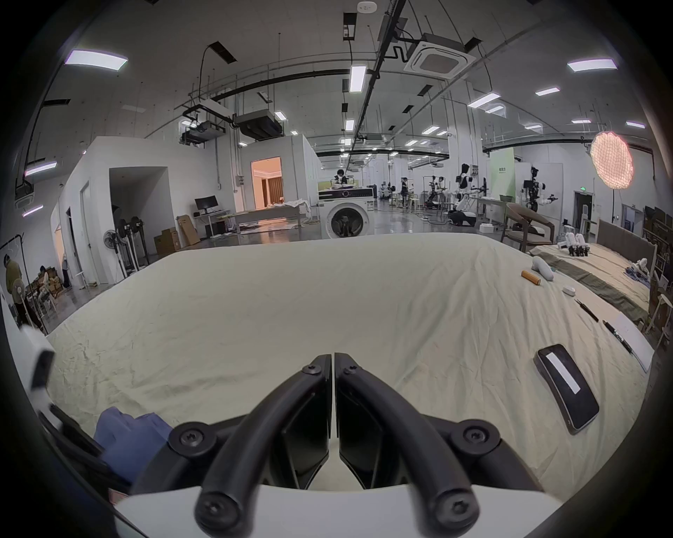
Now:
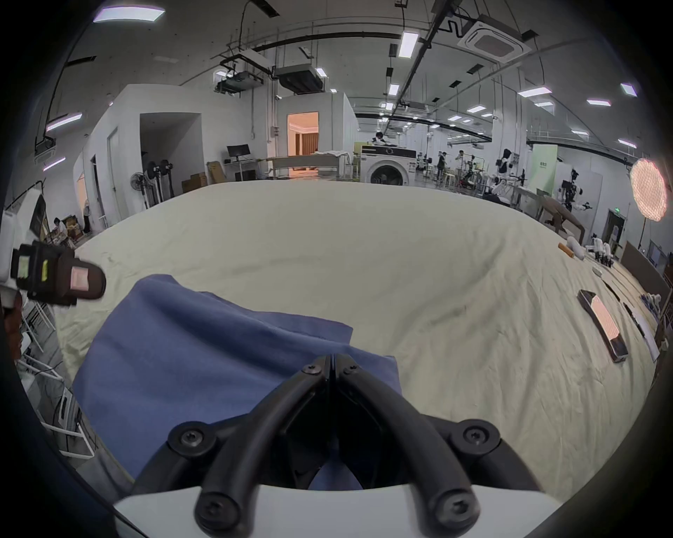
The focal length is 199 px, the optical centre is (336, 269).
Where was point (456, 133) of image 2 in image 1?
[415, 156]
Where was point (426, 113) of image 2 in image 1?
[383, 142]
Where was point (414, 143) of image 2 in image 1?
[377, 174]
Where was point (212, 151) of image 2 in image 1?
[181, 205]
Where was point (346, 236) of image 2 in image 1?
[264, 344]
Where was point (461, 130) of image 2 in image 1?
[419, 153]
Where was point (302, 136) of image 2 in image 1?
[268, 180]
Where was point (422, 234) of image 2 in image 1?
[344, 326]
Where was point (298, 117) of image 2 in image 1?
[261, 163]
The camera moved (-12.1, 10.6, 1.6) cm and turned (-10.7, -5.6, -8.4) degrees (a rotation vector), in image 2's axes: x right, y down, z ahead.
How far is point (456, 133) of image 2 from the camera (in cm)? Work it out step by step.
In image 1: (415, 156)
Lens distortion: too large to triangulate
Depth ≈ 550.4 cm
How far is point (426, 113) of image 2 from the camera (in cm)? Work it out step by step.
In image 1: (383, 142)
Lens distortion: too large to triangulate
Depth ≈ 565.5 cm
